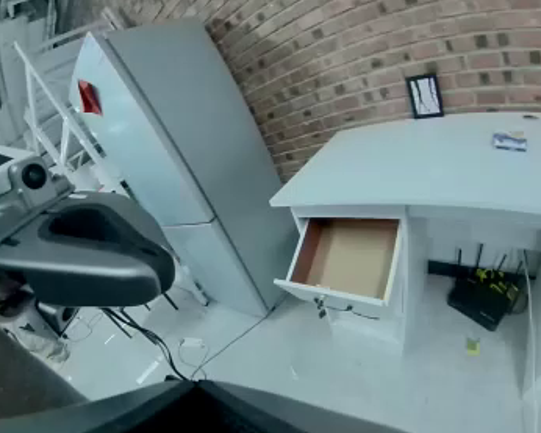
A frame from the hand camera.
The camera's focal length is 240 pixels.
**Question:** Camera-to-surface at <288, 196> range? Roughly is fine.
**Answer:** 714 millimetres.

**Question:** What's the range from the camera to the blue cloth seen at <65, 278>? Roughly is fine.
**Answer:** Not found.

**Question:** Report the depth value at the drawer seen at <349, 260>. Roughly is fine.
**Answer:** 756 millimetres.

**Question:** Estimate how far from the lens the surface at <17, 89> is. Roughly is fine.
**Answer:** 1506 millimetres.

